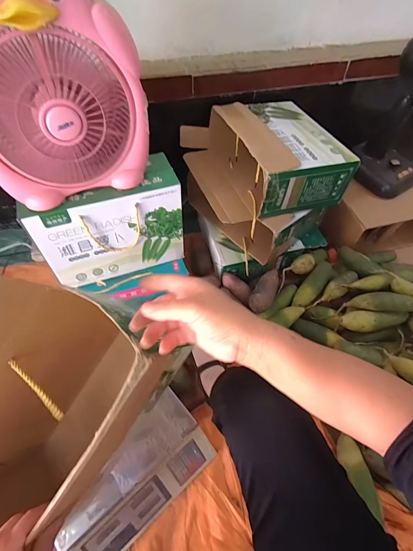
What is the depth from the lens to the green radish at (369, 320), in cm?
85.4
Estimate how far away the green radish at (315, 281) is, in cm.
91.9
